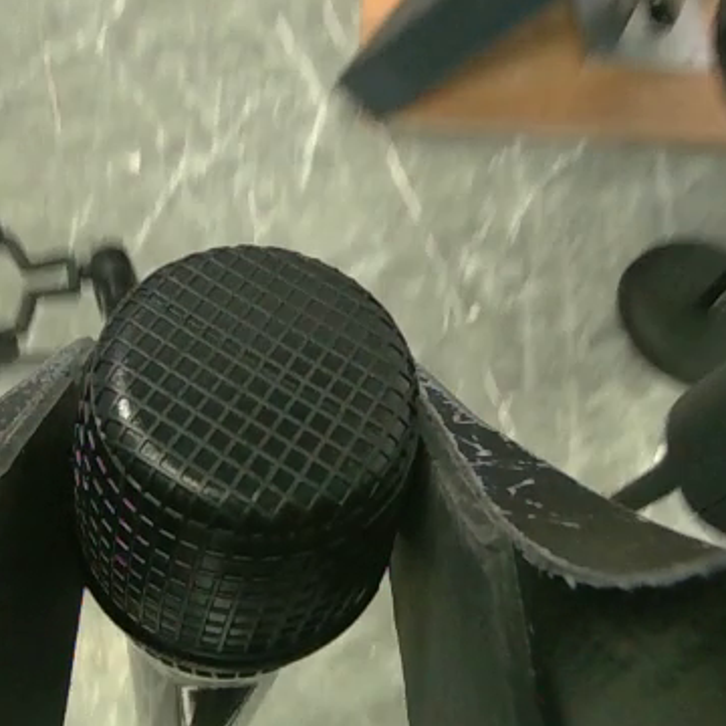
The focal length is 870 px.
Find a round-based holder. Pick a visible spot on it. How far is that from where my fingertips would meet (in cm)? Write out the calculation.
Where the fingertips would meet: at (248, 358), depth: about 14.9 cm
Round-based holder: at (247, 430), depth: about 10.1 cm
Forward = object depth - fingertip depth = 10.1 - 14.9 = -4.8 cm
Right of the fingertips: about 0.2 cm
Down from the fingertips: about 0.3 cm
Distance = sqrt(forward^2 + right^2 + down^2) = sqrt((-4.8)^2 + 0.2^2 + 0.3^2) = 4.8 cm
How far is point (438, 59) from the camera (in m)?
0.539
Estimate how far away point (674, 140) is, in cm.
64.0
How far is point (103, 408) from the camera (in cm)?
10.3
